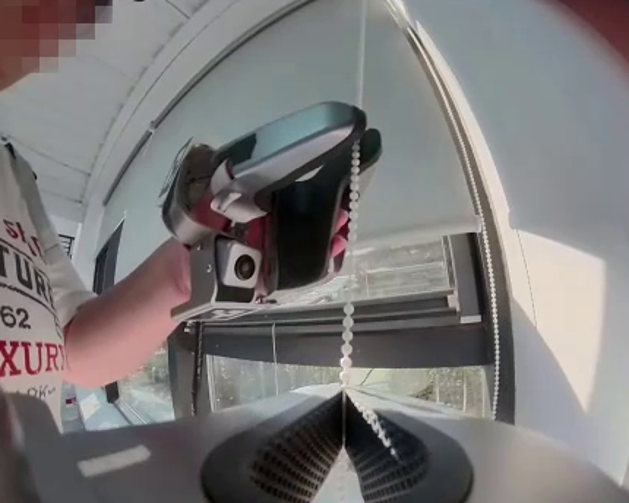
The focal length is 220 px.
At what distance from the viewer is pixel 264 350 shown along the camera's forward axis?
0.502 m

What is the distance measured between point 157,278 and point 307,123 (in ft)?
0.619

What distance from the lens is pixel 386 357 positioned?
348 mm

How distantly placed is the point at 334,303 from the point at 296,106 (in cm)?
50.7

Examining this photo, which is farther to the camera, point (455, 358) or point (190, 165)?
point (455, 358)

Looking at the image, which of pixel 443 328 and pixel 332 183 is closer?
pixel 332 183

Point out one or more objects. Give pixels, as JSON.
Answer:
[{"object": "beads", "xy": [348, 334]}]

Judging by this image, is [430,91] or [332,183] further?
[430,91]

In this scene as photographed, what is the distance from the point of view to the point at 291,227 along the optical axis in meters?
0.172

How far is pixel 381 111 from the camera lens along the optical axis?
40.2cm

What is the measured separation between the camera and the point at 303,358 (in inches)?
17.29

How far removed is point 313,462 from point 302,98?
0.683m

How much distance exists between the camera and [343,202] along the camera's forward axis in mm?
162

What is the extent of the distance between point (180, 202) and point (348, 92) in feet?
1.579

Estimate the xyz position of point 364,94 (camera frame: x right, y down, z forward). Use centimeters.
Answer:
(9.9, -35.0, 43.5)

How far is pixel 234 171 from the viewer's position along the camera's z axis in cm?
14.2

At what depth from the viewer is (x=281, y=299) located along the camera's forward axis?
7.57 inches

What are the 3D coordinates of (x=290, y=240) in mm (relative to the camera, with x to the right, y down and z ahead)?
(-19, -9, 173)
